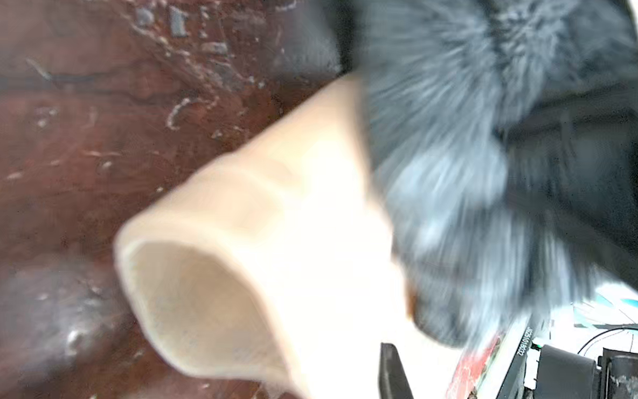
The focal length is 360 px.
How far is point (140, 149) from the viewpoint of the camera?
0.329 ft

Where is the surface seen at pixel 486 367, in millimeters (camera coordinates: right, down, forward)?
(156, 143, 333)

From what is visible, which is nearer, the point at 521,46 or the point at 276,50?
the point at 521,46

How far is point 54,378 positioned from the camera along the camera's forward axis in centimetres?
9.5

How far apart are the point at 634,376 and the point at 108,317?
1.322ft

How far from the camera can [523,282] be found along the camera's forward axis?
10.5 cm

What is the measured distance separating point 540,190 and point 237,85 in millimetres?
96

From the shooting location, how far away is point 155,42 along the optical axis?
3.89 inches

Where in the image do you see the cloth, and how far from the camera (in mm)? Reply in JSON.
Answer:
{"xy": [469, 55], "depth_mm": 74}

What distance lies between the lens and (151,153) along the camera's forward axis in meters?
0.102

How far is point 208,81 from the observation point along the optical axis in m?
0.110

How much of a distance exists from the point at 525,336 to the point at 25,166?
0.440 meters

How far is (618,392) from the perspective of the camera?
1.003ft

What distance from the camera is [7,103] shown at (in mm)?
82

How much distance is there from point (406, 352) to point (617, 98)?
0.337ft

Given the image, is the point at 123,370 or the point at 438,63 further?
the point at 123,370

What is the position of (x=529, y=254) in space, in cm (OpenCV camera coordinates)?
(6.2, 1.5, 10.2)

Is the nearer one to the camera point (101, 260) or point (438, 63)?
point (438, 63)
